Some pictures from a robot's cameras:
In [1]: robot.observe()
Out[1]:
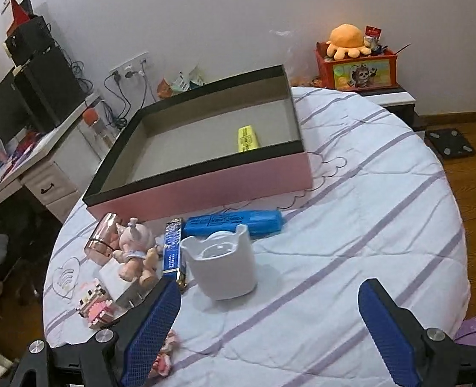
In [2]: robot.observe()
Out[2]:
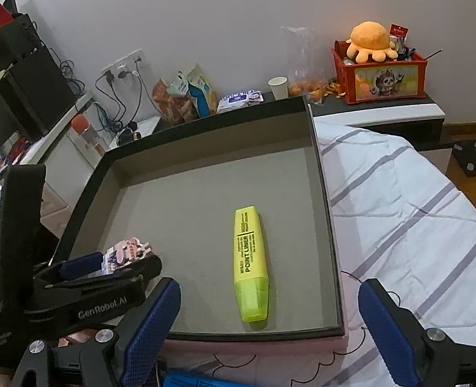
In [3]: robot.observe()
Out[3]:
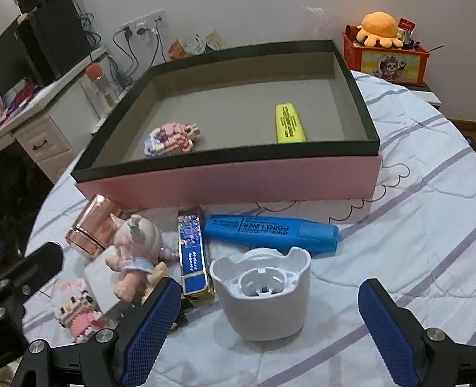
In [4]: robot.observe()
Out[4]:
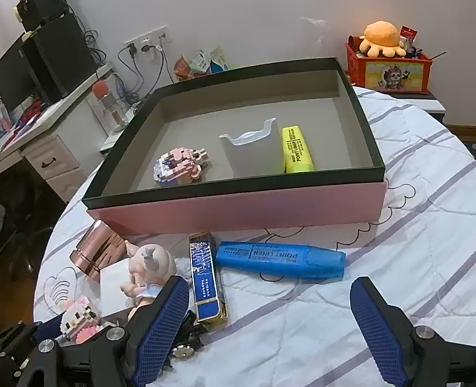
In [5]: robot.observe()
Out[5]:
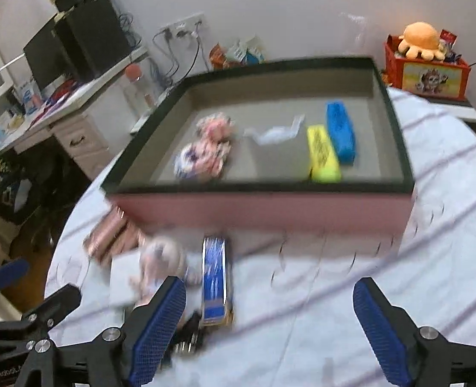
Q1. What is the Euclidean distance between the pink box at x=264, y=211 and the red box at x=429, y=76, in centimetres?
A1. 97.5

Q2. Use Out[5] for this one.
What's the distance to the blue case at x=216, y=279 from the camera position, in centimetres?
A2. 19.3

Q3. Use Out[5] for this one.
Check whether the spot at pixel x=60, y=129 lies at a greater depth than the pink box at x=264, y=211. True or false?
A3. true

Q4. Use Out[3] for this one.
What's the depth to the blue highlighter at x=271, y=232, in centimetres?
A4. 19.0

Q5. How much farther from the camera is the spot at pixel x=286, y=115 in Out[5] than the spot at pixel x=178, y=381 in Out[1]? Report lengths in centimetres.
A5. 15.9

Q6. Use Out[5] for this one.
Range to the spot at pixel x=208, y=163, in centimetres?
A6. 27.2

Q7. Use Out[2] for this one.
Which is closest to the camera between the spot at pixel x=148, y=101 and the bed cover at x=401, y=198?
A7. bed cover at x=401, y=198

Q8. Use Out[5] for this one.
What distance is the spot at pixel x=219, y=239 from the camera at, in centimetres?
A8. 21.8

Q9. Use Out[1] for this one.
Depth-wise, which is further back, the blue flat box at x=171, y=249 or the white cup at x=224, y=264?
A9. blue flat box

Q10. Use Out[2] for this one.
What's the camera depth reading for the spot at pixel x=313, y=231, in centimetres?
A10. 21.7

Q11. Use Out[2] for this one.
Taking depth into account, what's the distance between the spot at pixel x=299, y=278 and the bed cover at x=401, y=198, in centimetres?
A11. 12.0

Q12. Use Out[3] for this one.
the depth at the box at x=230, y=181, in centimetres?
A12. 21.1

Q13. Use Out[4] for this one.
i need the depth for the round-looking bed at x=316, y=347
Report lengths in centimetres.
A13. 14.9

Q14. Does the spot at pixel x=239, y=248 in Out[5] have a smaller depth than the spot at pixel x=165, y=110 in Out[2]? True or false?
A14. true

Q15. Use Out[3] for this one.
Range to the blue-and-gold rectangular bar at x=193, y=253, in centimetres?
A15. 19.4

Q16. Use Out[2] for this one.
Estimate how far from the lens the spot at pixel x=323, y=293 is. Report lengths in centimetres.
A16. 17.8

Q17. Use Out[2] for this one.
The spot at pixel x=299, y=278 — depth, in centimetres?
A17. 19.3

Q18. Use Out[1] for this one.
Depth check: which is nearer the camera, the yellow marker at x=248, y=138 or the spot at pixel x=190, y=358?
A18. spot at pixel x=190, y=358

